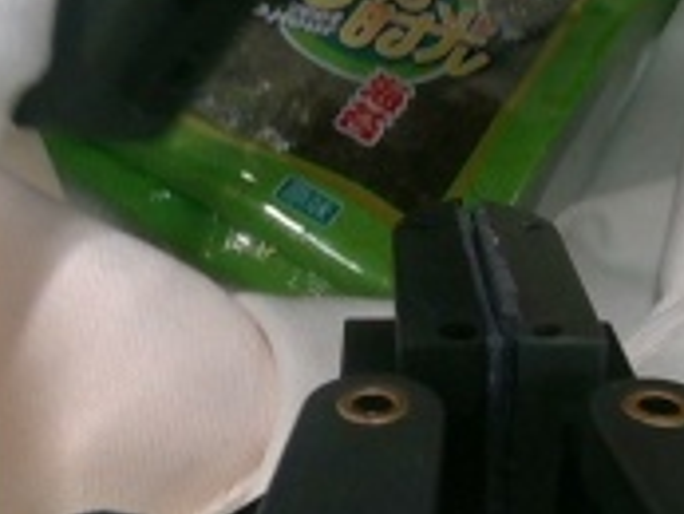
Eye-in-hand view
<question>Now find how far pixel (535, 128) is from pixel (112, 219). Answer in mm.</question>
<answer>I get 93 mm.</answer>
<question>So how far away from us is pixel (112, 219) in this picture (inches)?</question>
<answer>Roughly 7.2 in from the viewpoint.</answer>
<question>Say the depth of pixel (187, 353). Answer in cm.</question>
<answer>Approximately 13.4 cm.</answer>
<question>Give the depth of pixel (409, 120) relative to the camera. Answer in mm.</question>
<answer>Roughly 188 mm from the viewpoint.</answer>
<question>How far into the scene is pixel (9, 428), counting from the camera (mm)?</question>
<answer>That's 122 mm.</answer>
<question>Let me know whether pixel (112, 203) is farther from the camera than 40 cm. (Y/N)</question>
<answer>N.</answer>
